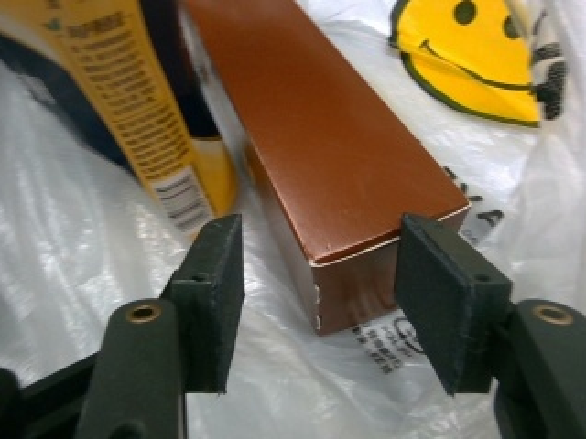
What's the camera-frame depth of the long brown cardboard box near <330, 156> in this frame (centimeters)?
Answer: 10.9 cm
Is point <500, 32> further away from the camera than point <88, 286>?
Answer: yes
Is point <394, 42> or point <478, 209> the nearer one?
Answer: point <478, 209>
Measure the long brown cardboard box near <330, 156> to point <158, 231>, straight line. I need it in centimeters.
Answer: 9.3 cm
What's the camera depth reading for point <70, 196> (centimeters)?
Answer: 18.1 cm
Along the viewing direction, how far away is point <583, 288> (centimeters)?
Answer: 14.4 cm
